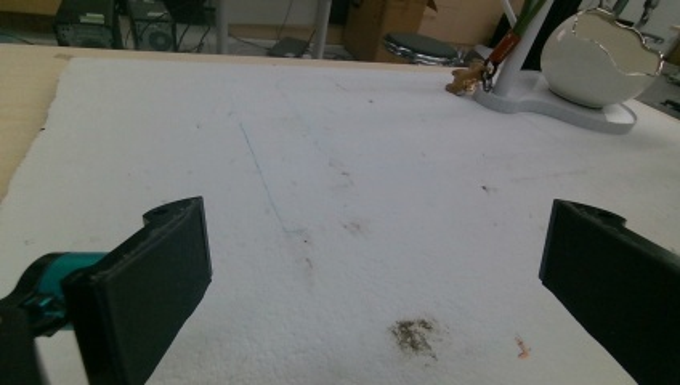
### Hey, how wide's the white bowl seen at x=600, y=66 (centimeters)? A rough figure will do. Return JSON.
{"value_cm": 13}

